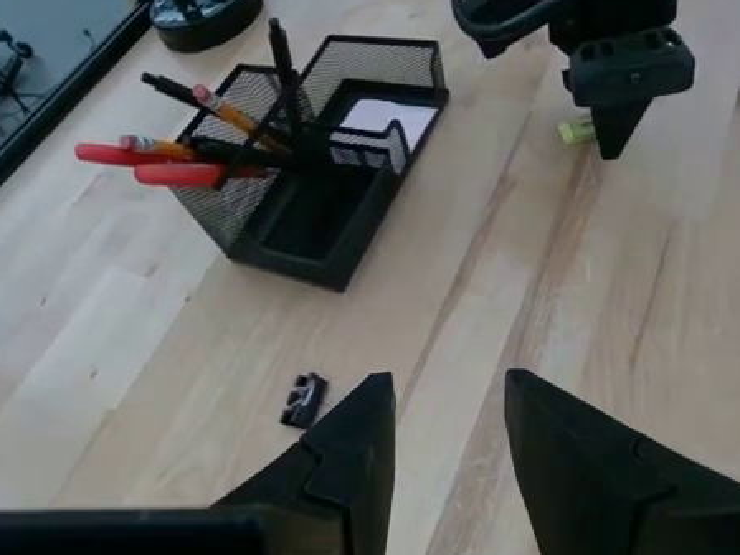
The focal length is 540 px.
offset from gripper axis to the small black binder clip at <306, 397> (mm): 65 left, then 114 down
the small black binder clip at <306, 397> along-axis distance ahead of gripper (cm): 18.8
